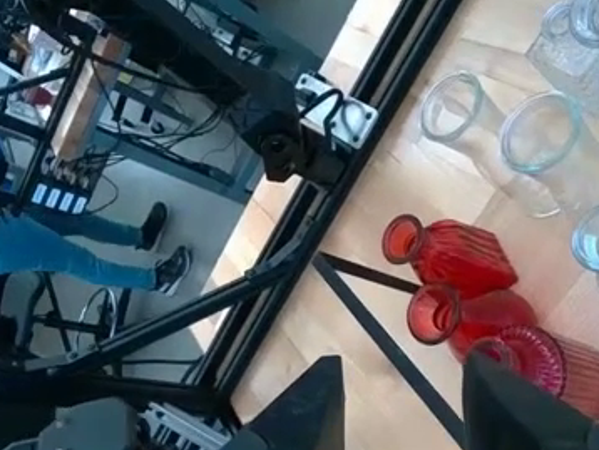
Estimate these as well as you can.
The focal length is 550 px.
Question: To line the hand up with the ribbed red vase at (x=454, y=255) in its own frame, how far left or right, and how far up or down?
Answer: right: 66 millimeters and down: 62 millimeters

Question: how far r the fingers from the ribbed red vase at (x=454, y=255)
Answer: about 304 millimeters

